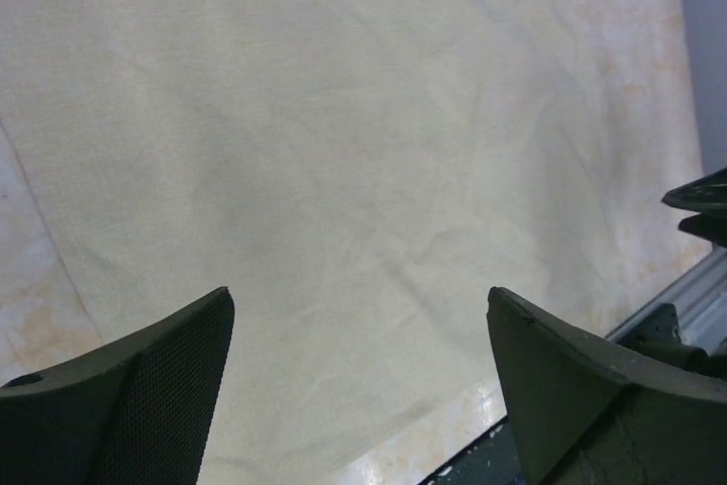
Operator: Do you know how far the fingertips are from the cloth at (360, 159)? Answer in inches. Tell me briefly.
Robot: Roughly 7.3 in.
